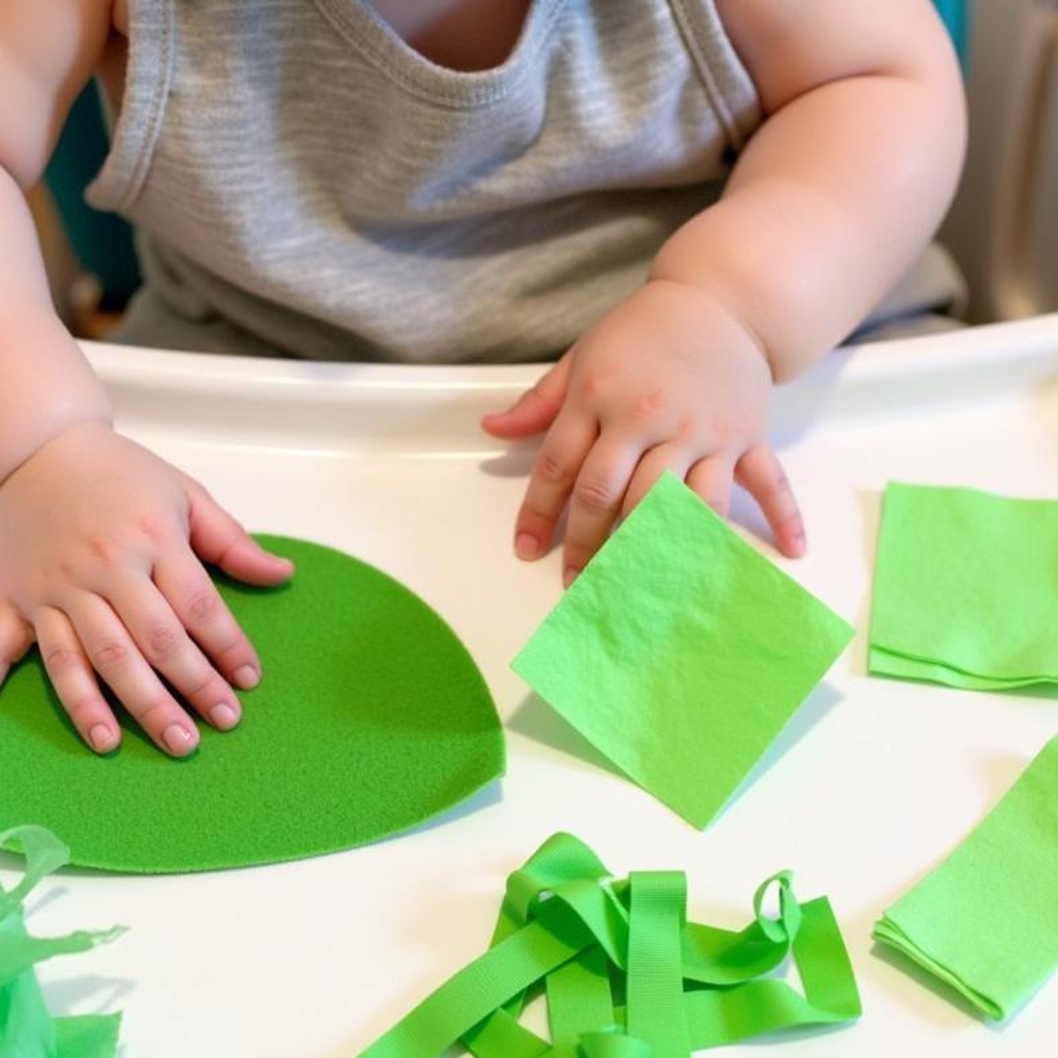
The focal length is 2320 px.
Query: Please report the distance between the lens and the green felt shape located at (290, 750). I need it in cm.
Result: 70.3 cm
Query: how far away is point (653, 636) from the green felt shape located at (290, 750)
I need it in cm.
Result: 11.7 cm
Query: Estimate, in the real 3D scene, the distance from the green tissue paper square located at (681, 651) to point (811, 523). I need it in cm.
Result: 8.6 cm
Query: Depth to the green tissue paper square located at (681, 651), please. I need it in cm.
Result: 71.5 cm
